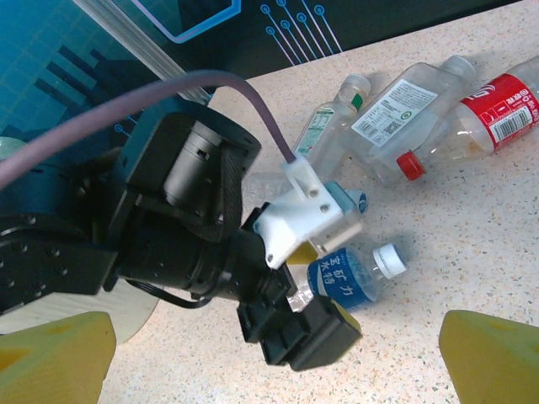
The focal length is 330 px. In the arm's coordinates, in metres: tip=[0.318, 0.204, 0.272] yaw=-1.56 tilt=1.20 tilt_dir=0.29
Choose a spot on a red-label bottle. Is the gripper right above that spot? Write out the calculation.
Red-label bottle: pixel (505, 109)
Going straight down, the gripper lands: below the image
Gap right in the image: about 0.120 m
Gap up in the image: about 0.222 m
Image right, in the arm's axes = (cos(yaw), sin(yaw)) = (cos(-1.56), sin(-1.56)) = (0.011, -1.000)
Image up, in the arm's axes = (-sin(yaw), cos(yaw)) = (1.000, 0.011)
Move = gap right * image right + gap up * image up = 0.120 * (0.011, -1.000) + 0.222 * (1.000, 0.011) = (0.223, -0.118) m
Target = tip + move = (0.318, 0.204) + (0.223, -0.118) = (0.541, 0.086) m
Length of the move = sqrt(0.223^2 + (-0.118)^2) = 0.252 m
Lined up (within 0.02 m)? 0.252 >= 0.02, so no
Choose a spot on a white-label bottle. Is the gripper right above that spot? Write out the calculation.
White-label bottle: pixel (404, 105)
Going straight down, the gripper lands: below the image
Gap right in the image: about 0.044 m
Gap up in the image: about 0.293 m
Image right, in the arm's axes = (cos(yaw), sin(yaw)) = (cos(-1.56), sin(-1.56)) = (0.011, -1.000)
Image up, in the arm's axes = (-sin(yaw), cos(yaw)) = (1.000, 0.011)
Move = gap right * image right + gap up * image up = 0.044 * (0.011, -1.000) + 0.293 * (1.000, 0.011) = (0.293, -0.041) m
Target = tip + move = (0.318, 0.204) + (0.293, -0.041) = (0.611, 0.163) m
Length of the move = sqrt(0.293^2 + (-0.041)^2) = 0.296 m
Lined up (within 0.02 m)? 0.296 >= 0.02, so no
